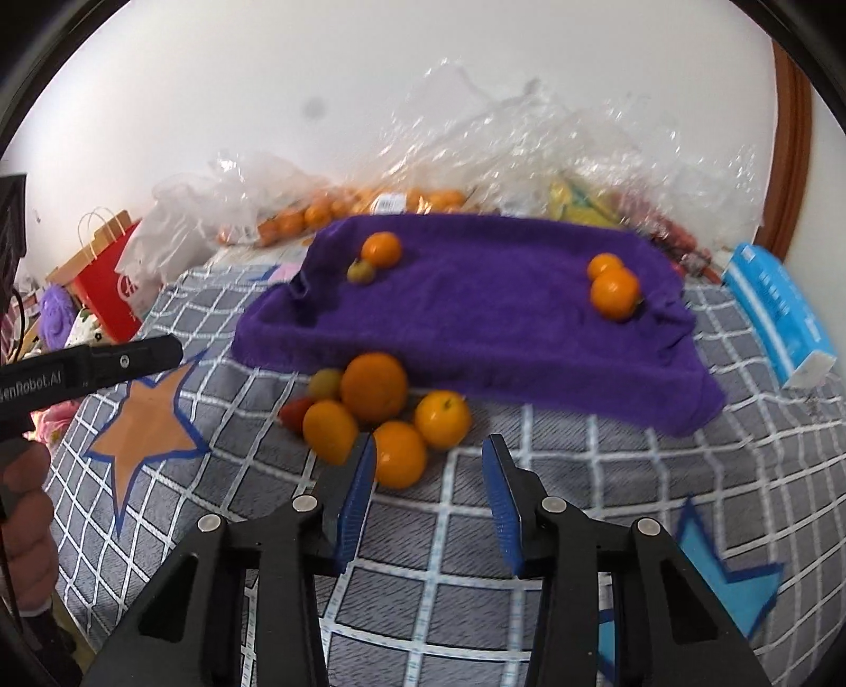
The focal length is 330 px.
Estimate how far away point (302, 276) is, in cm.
26.9
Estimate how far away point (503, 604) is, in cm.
11.8
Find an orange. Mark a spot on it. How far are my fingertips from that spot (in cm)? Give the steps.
Where the fingertips would meet: pixel (431, 450), depth ≈ 12.9 cm
Orange: pixel (399, 453), depth ≈ 16.1 cm
Ahead = object depth − fingertip depth = 16.1 − 12.9 = 3.2 cm
Right of the fingertips ≈ -1.6 cm
Down from the fingertips ≈ 1.1 cm
Straight-line distance = √(ahead² + right² + down²) = √(3.2² + (-1.6)² + 1.1²) = 3.7 cm
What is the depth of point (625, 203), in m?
0.29
